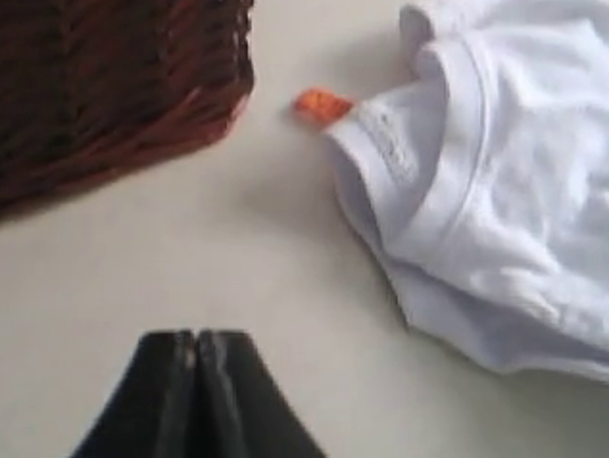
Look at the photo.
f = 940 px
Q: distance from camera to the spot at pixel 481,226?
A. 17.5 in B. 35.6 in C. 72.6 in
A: A
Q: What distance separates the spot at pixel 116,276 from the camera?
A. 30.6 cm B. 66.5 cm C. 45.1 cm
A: C
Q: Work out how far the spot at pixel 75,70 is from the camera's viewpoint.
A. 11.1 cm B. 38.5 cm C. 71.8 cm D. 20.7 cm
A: B
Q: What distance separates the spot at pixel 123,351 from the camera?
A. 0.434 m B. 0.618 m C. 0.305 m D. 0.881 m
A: A
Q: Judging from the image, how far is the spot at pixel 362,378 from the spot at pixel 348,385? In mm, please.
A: 7 mm
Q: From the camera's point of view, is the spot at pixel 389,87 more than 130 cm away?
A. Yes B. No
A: B
